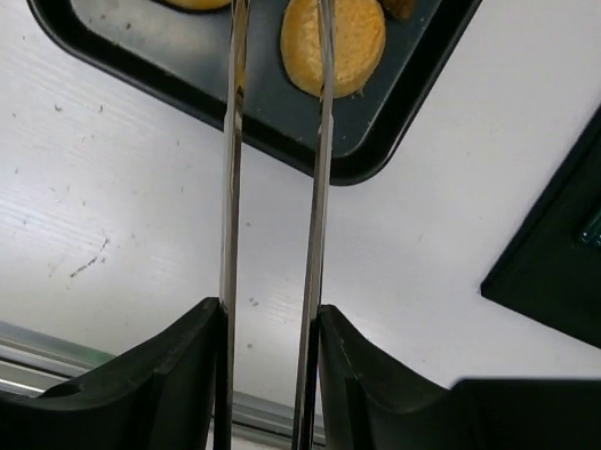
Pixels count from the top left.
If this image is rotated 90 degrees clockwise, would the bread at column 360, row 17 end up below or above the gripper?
below
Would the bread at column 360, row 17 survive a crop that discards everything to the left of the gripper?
yes
